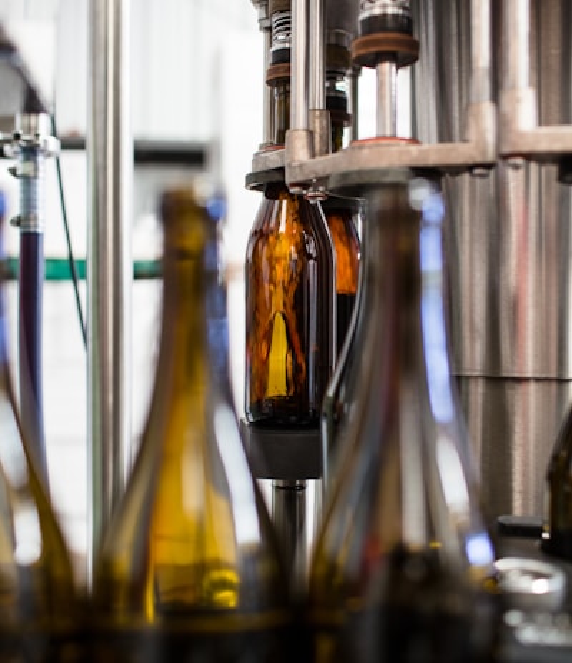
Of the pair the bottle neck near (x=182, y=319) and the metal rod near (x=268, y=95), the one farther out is the metal rod.
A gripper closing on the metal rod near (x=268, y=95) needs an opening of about 0.8 cm.
